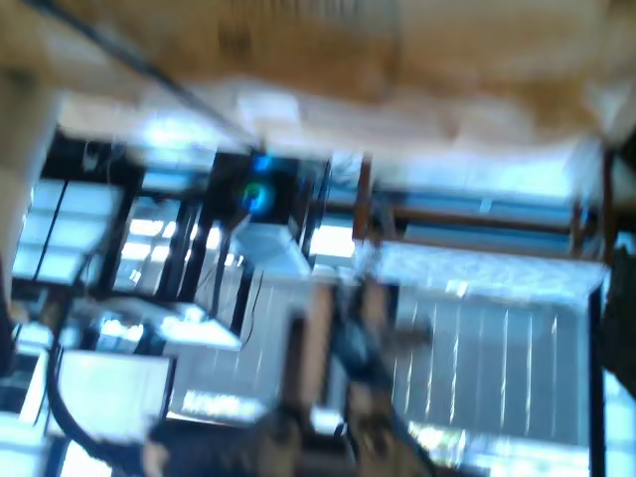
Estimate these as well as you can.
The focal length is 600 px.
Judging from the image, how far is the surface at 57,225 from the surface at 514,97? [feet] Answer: 6.6 ft.
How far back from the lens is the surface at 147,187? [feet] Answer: 6.7 ft.
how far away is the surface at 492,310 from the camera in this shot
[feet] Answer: 9.1 ft.
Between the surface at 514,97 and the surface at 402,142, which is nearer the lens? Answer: The surface at 514,97.
